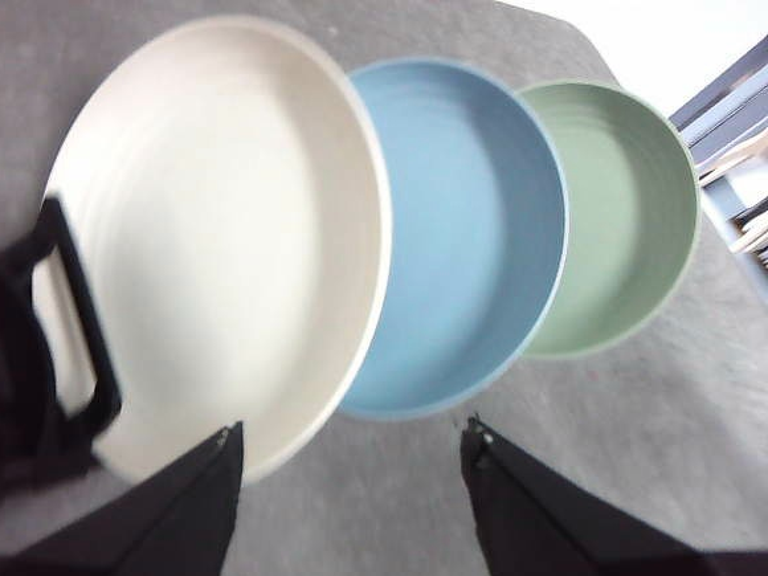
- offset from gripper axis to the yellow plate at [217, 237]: left: 0.07 metres / up: 0.00 metres
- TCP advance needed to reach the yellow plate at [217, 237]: 0.19 metres
